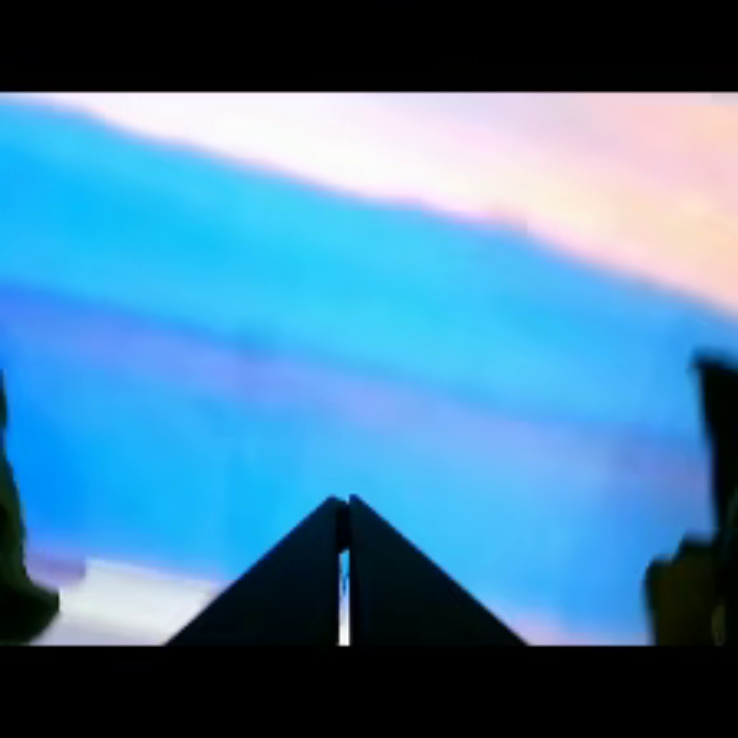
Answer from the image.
Depth reading at the spot at pixel (545,574) in metres? A rough figure will do.
0.44 meters
Depth reading at the spot at pixel (268,597) in metres? A rough figure will do.
0.12 meters
Depth reading at the spot at pixel (653,163) in metres? A rough figure will do.
0.41 meters
Depth reading at the spot at pixel (123,462) in metres? A rough figure will do.
0.40 meters
Depth reading at the spot at pixel (219,156) in metres? A rough figure will do.
0.39 meters
